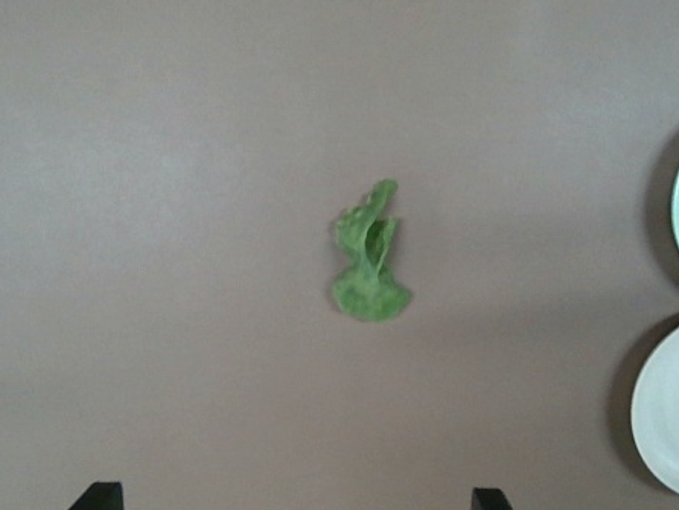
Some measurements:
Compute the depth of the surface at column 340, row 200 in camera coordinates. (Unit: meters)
0.554 m
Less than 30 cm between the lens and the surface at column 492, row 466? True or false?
False
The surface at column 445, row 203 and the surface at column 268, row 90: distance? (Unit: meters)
0.192 m
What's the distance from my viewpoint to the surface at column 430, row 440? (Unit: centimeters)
57.5 cm
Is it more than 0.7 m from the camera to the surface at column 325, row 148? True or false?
False
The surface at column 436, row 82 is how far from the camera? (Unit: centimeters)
54.6 cm
